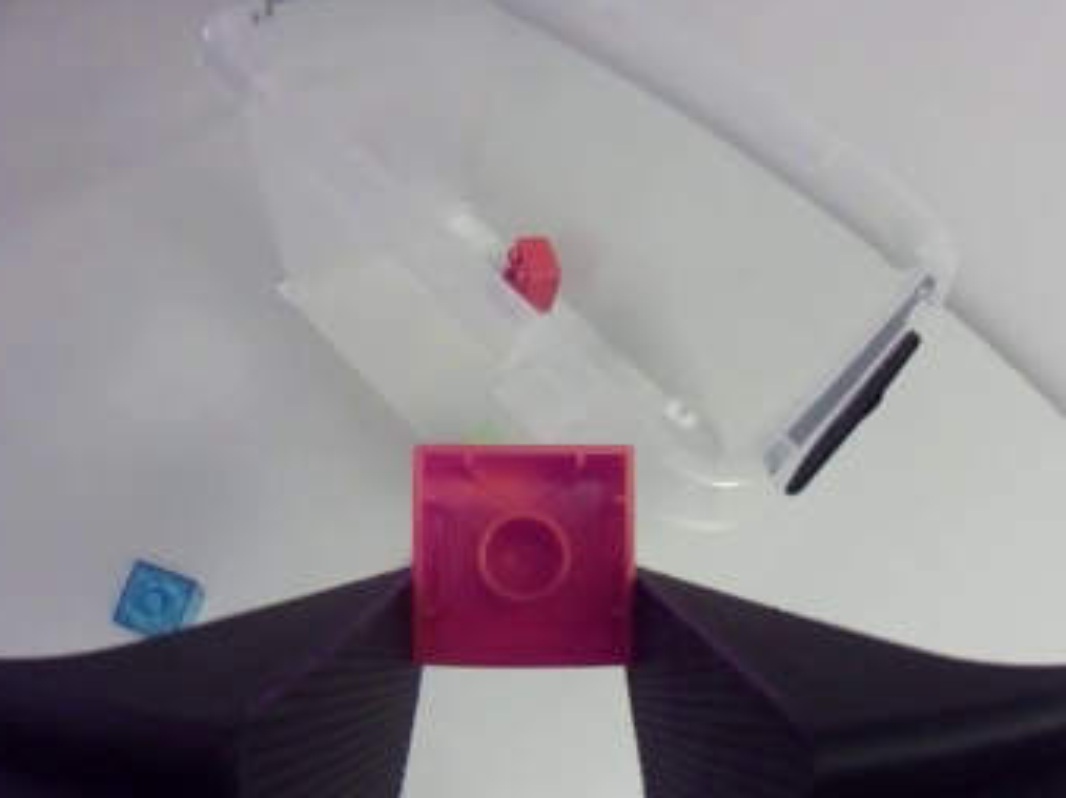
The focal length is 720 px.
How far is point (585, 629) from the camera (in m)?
0.100
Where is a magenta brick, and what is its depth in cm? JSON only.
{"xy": [528, 550], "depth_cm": 10.2}
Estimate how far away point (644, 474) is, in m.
0.172
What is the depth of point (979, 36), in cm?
38.1
